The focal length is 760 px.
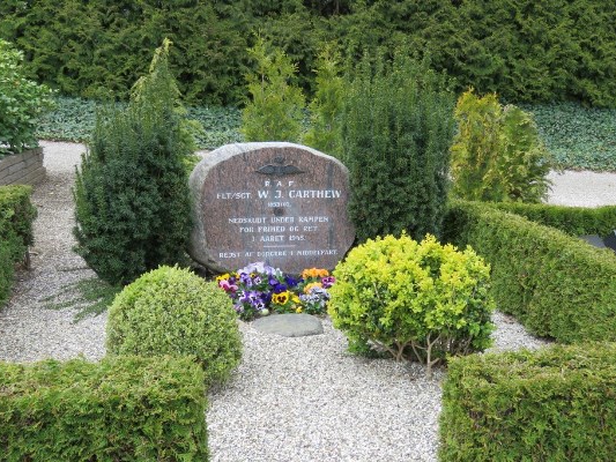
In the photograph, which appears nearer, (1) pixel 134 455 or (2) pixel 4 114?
(1) pixel 134 455

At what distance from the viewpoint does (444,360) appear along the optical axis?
5.68 m

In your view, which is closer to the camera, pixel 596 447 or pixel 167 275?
pixel 596 447

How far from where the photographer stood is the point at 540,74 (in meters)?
19.5

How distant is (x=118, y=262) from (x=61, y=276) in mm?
1227

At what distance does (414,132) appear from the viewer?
25.1 ft

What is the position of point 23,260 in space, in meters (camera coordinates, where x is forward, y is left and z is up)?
(8.14, 3.05, -0.32)

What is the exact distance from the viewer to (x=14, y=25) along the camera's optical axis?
662 inches

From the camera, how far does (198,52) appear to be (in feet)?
56.4

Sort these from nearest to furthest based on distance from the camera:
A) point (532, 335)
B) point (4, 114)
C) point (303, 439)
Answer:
point (303, 439) → point (532, 335) → point (4, 114)

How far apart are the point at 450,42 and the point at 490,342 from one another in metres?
14.2

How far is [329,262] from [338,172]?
96 centimetres

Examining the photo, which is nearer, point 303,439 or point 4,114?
point 303,439

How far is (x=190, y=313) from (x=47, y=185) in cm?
731

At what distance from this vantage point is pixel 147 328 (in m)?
5.14

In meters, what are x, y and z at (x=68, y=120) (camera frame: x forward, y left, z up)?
(15.96, 5.04, 2.33)

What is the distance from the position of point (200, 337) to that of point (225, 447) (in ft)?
2.88

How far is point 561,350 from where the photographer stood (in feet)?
13.9

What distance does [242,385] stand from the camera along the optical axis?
541cm

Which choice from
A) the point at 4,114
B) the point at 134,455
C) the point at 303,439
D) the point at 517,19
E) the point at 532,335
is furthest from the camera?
the point at 517,19

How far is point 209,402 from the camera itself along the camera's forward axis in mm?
5115

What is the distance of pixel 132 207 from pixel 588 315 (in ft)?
13.6

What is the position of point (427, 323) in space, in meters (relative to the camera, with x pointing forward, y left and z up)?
(5.36, -0.85, -0.66)
